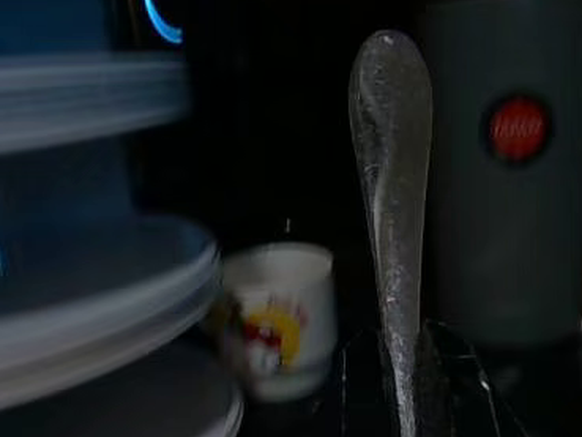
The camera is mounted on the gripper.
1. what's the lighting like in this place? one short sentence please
it's very dim, with a mostly black background.
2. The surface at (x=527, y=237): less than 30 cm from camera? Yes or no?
no
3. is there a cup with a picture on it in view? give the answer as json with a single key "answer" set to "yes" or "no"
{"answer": "yes"}
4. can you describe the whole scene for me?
it's a dark, blurry close-up with a shiny handle standing upright near the middle. round, rimmed pieces that look like plates or lids are stacked on the left, and a pale cup with a colourful cartoon-like picture sits behind. on the right there's a large grey object with a round red badge on it.
